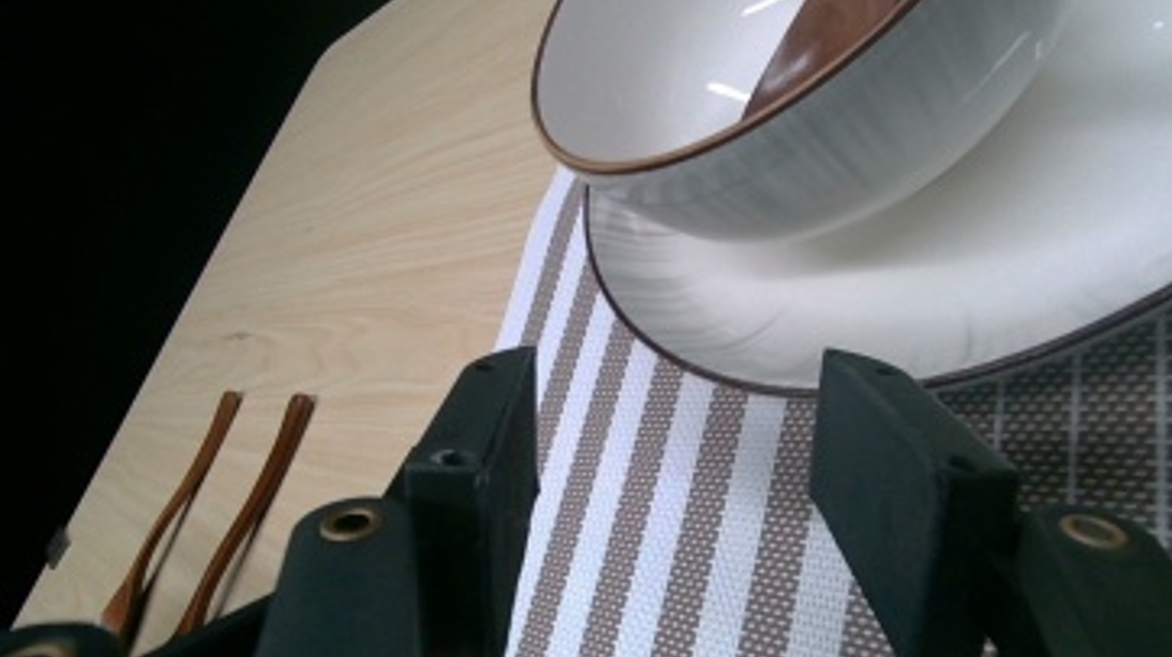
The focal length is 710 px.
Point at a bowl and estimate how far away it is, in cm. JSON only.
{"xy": [662, 33], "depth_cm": 18.0}
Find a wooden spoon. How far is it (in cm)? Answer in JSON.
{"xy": [840, 8], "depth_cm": 15.0}
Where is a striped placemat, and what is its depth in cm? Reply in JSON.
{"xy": [697, 632], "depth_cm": 16.0}
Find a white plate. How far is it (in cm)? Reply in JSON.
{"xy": [1125, 182], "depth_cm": 13.4}
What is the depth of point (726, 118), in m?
0.175
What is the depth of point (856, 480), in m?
0.087
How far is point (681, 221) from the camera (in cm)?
14.4
